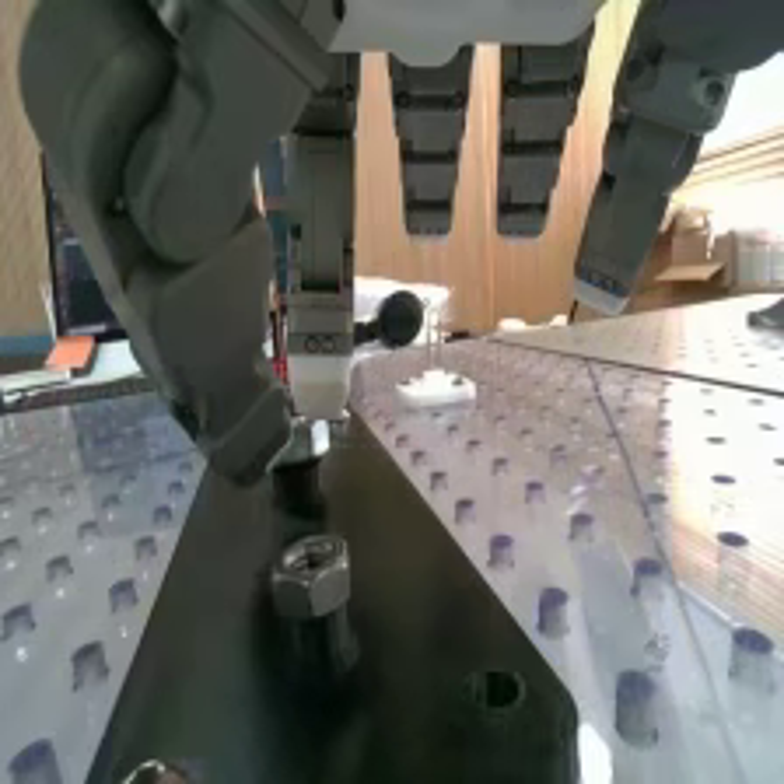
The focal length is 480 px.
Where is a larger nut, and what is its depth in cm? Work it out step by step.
Location: (313, 579)
Edges: (311, 537), (311, 617)
Size in the image = 617 - 537 = 80 px
True size ~ 1.3 cm
Depth = focal length * true size / size in the image = 480 * 1.3 / 80 = 7.8 cm
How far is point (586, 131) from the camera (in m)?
3.081
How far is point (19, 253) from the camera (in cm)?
242.2
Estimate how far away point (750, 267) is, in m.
2.335
